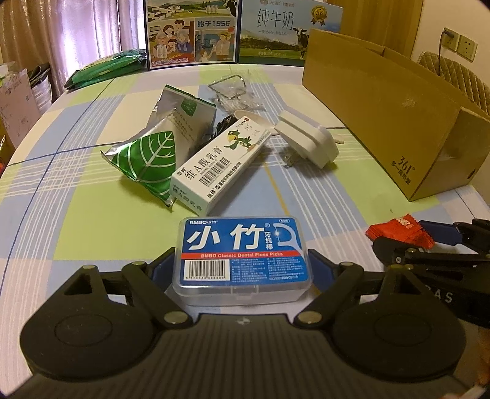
Tell me how wide the floss box is. In inches, please. Round it.

around 3 inches

Which of the floss box and the tablecloth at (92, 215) is at the greater distance from the camera?

the tablecloth

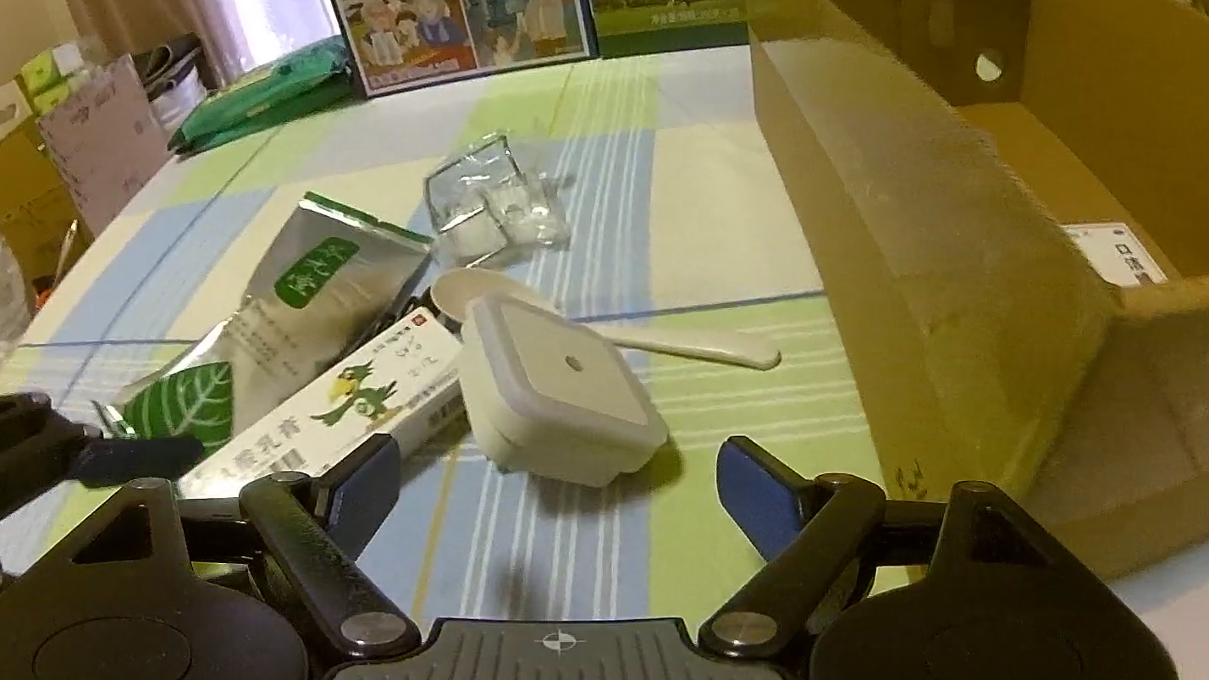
Tell me how wide the white plug adapter is. In inches, please. Round it.

around 3 inches

Which of the checked worktop and the white plug adapter is at the greater distance from the camera?

the checked worktop

